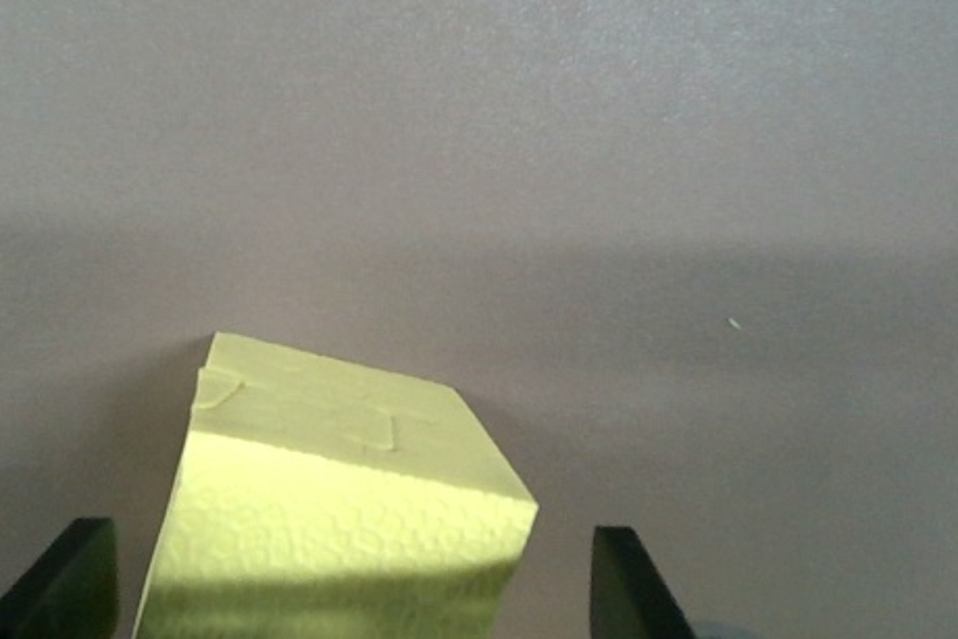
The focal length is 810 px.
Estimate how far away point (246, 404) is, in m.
0.14
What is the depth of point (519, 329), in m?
0.20
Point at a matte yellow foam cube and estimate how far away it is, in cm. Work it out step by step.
Position in the image: (346, 523)
Edge pixels: (160, 538), (489, 622)
Span in the image = √((489 - 160)² + (622 - 538)²) = 340 px
Actual span ≈ 5.7 cm
Distance from the camera = focal length × actual span / span in the image = 810 × 5.7 / 340 = 13.6 cm
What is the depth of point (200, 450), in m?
0.12
